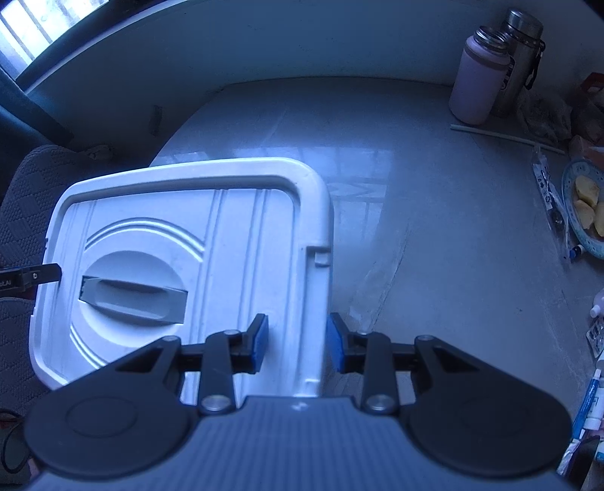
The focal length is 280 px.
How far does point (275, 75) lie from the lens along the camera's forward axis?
509 mm

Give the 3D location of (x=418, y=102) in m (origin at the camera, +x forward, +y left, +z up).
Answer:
(0.442, -0.221, 0.282)

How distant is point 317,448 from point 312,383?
9.6 cm

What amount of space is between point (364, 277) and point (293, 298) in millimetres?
210

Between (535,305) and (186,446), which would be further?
(535,305)

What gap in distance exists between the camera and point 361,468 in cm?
3.8

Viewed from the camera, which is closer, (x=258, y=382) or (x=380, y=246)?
(x=258, y=382)

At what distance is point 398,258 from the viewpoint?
349 mm

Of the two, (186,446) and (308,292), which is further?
(308,292)

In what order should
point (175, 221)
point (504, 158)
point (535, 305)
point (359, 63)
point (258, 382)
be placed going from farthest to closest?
point (359, 63) → point (504, 158) → point (535, 305) → point (175, 221) → point (258, 382)

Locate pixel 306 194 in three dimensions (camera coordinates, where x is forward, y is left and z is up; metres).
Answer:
(0.165, -0.003, 0.034)

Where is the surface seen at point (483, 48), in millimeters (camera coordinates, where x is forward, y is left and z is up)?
(269, -274, 306)

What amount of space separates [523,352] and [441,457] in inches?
14.82

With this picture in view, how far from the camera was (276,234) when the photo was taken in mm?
170

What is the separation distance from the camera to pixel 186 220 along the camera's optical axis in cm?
18.6

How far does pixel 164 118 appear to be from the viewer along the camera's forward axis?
63.4 centimetres

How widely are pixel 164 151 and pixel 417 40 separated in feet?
1.766

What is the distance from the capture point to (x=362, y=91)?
46.8cm

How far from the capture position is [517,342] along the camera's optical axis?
0.924ft

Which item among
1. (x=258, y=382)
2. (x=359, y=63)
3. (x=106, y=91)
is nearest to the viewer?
(x=258, y=382)

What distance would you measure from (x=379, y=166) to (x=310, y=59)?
277mm

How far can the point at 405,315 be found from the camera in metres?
0.324

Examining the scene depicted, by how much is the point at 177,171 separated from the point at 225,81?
1.540ft
